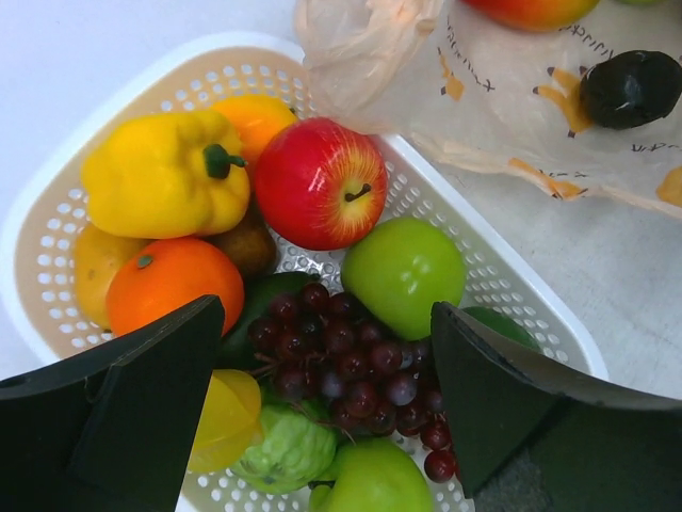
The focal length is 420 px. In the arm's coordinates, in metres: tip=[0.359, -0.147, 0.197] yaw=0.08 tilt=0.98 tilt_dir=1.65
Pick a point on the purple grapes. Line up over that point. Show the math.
Purple grapes: pixel (341, 341)
Going straight down, the gripper lands at: (333, 304)
Gap right in the picture ≈ 0.005 m
Gap up in the picture ≈ -0.021 m
Picture right, in the arm's axes = (cos(yaw), sin(yaw)) = (cos(0.08), sin(0.08)) = (0.997, 0.080)
Picture up, in the arm's axes = (-sin(yaw), cos(yaw)) = (-0.080, 0.997)
Move = gap right × picture right + gap up × picture up = 0.005 × (0.997, 0.080) + (-0.021) × (-0.080, 0.997) = (0.007, -0.021) m
Goal = tip + move = (0.359, -0.147) + (0.007, -0.021) = (0.366, -0.168) m
Distance to move = √(0.007² + (-0.021)²) = 0.022 m
Lined up before moving (within 0.02 m)? 0.022 ≥ 0.02, so no
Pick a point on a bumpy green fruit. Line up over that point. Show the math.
Bumpy green fruit: pixel (283, 448)
Going straight down, the gripper lands at: (333, 304)
Gap right in the picture ≈ -0.029 m
Gap up in the picture ≈ -0.085 m
Picture right, in the arm's axes = (cos(yaw), sin(yaw)) = (cos(0.08), sin(0.08)) = (0.997, 0.080)
Picture up, in the arm's axes = (-sin(yaw), cos(yaw)) = (-0.080, 0.997)
Move = gap right × picture right + gap up × picture up = -0.029 × (0.997, 0.080) + (-0.085) × (-0.080, 0.997) = (-0.022, -0.087) m
Goal = tip + move = (0.359, -0.147) + (-0.022, -0.087) = (0.337, -0.234) m
Distance to move = √((-0.022)² + (-0.087)²) = 0.090 m
Lined up before moving (within 0.02 m)? 0.090 ≥ 0.02, so no
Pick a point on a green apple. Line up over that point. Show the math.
Green apple: pixel (403, 272)
Going straight down, the gripper lands at: (333, 304)
Gap right in the picture ≈ 0.042 m
Gap up in the picture ≈ 0.020 m
Picture right, in the arm's axes = (cos(yaw), sin(yaw)) = (cos(0.08), sin(0.08)) = (0.997, 0.080)
Picture up, in the arm's axes = (-sin(yaw), cos(yaw)) = (-0.080, 0.997)
Move = gap right × picture right + gap up × picture up = 0.042 × (0.997, 0.080) + 0.020 × (-0.080, 0.997) = (0.040, 0.023) m
Goal = tip + move = (0.359, -0.147) + (0.040, 0.023) = (0.399, -0.124) m
Distance to move = √(0.040² + 0.023²) = 0.046 m
Lined up before moving (within 0.02 m)? 0.046 ≥ 0.02, so no
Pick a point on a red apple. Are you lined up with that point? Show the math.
Red apple: pixel (320, 181)
Going straight down, the gripper lands at: (333, 304)
Gap right in the picture ≈ -0.007 m
Gap up in the picture ≈ 0.066 m
Picture right, in the arm's axes = (cos(yaw), sin(yaw)) = (cos(0.08), sin(0.08)) = (0.997, 0.080)
Picture up, in the arm's axes = (-sin(yaw), cos(yaw)) = (-0.080, 0.997)
Move = gap right × picture right + gap up × picture up = -0.007 × (0.997, 0.080) + 0.066 × (-0.080, 0.997) = (-0.012, 0.065) m
Goal = tip + move = (0.359, -0.147) + (-0.012, 0.065) = (0.347, -0.082) m
Distance to move = √((-0.012)² + 0.065²) = 0.066 m
Lined up (within 0.02 m)? 0.066 ≥ 0.02, so no
